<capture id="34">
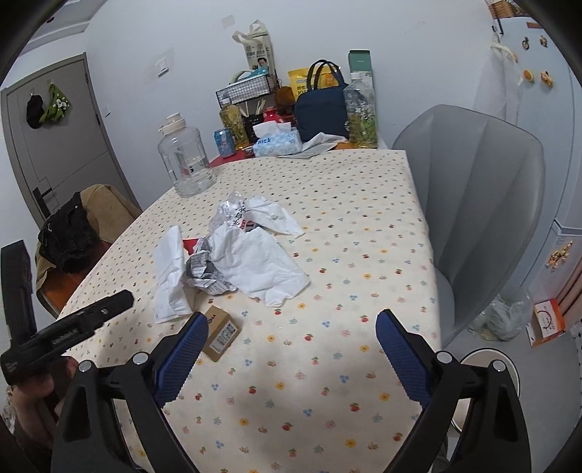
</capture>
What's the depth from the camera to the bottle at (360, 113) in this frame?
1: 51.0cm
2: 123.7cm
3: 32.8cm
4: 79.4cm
1
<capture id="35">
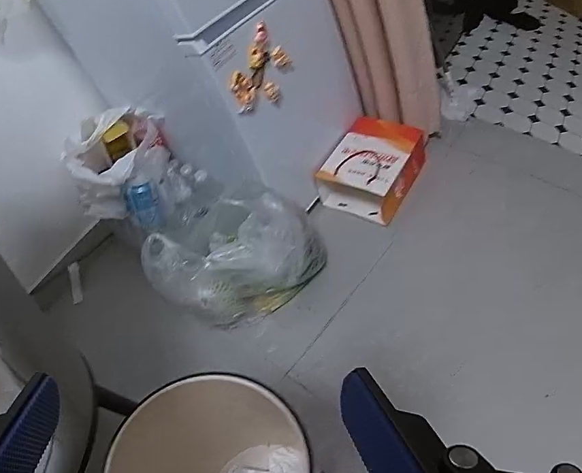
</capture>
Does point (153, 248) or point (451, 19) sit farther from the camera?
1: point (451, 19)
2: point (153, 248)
1
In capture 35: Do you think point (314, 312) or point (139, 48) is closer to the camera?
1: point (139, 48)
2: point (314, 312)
1
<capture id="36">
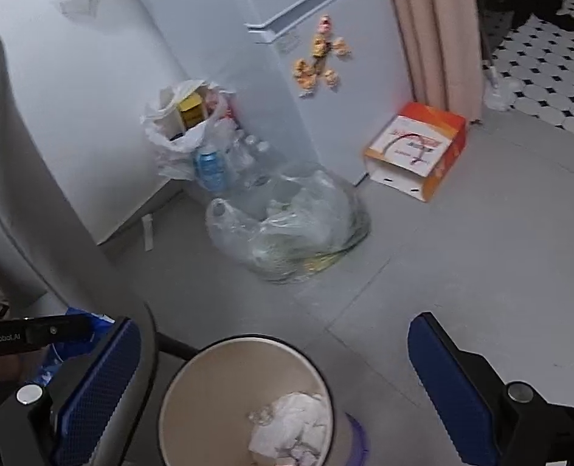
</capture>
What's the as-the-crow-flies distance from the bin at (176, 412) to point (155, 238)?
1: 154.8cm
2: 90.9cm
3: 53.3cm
2
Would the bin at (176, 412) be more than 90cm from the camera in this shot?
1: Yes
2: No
2
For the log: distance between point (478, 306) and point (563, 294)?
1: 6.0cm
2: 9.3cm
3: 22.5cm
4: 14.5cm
3
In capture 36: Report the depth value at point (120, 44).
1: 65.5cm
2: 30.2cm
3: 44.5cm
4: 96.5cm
4
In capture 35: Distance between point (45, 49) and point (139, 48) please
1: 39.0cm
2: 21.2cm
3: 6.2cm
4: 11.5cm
1
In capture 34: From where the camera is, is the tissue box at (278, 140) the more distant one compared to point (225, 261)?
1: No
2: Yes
2
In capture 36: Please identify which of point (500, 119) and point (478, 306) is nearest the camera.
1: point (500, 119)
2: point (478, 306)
2
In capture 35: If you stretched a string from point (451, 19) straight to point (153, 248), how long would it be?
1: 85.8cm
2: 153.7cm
2
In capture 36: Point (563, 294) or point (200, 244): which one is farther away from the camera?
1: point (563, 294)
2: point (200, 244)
2
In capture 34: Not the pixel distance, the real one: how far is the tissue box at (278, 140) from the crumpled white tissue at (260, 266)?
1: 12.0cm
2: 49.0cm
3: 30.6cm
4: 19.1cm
2
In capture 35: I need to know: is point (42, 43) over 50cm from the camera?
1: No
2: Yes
2
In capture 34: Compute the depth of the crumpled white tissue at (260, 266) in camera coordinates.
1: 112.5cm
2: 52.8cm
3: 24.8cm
3
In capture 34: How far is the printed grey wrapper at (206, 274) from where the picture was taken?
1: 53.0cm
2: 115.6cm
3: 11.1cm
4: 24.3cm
4
